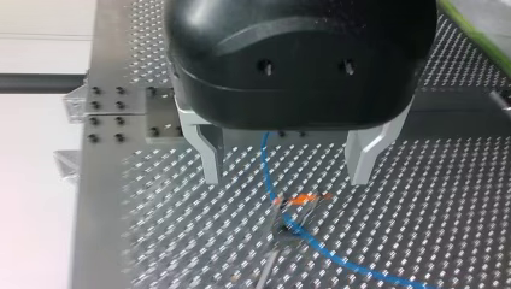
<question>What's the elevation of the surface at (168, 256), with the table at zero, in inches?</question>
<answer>0.0</answer>
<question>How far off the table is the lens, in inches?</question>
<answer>13.9</answer>
